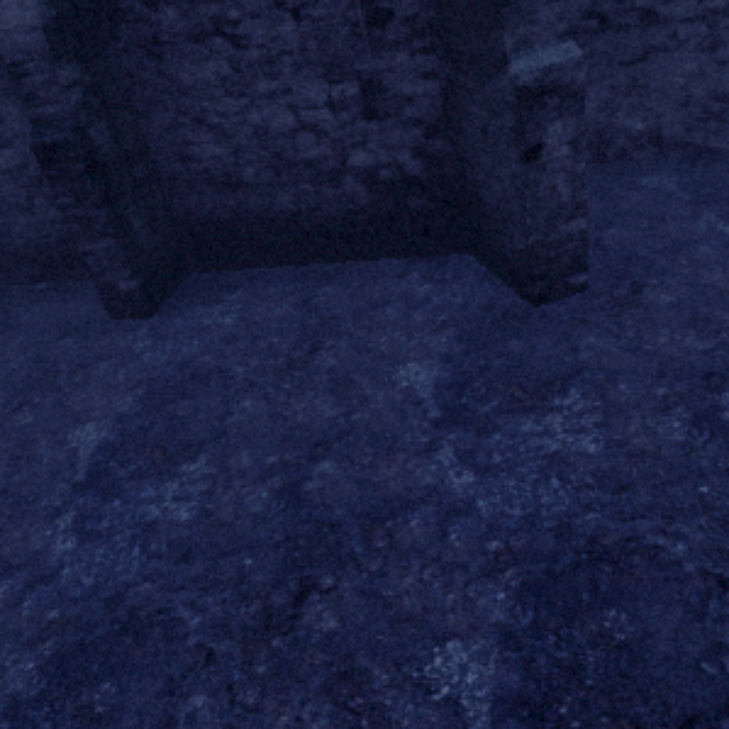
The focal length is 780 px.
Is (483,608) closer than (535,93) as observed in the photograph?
Yes

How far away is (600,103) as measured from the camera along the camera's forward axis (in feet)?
34.4

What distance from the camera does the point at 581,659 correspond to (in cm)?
455

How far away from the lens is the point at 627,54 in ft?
33.1

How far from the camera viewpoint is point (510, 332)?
7.76m

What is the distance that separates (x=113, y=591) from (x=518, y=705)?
3.14 meters

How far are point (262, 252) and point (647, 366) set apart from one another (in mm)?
5231

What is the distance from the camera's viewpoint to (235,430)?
728cm

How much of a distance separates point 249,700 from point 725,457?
12.4 ft

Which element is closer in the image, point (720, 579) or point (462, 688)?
point (462, 688)

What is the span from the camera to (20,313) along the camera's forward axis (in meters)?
10.7

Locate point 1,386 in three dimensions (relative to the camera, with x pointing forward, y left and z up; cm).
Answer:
(898, 425, -29)

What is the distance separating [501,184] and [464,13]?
156 cm

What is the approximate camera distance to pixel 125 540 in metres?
6.25

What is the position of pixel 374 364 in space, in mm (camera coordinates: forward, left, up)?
(7767, -85, -36)

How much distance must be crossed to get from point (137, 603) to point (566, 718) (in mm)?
3139

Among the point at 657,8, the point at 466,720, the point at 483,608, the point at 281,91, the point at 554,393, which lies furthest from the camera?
the point at 657,8

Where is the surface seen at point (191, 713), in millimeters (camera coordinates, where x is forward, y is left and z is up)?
(4727, 1096, -2214)

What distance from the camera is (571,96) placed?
23.2 feet

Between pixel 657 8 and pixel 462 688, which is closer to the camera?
pixel 462 688

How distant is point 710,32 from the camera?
9.75 meters

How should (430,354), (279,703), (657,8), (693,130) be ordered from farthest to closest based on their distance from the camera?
(693,130) > (657,8) > (430,354) > (279,703)

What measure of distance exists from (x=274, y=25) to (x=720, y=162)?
18.8 feet
